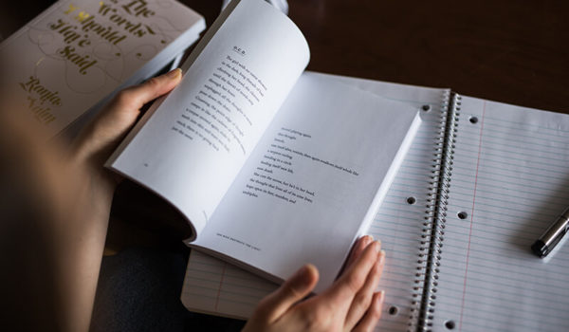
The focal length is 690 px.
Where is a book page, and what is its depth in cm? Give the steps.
Position in the image: (313, 179)
Edges: (241, 261), (383, 100)
Apparent size = √((383 - 241)² + (261 - 100)²) = 215 px
Actual size ≈ 17.5 cm
Depth = focal length × actual size / apparent size = 690 × 17.5 / 215 = 56.2 cm
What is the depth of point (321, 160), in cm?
57.0
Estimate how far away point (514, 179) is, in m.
0.568
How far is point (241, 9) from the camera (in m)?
0.579
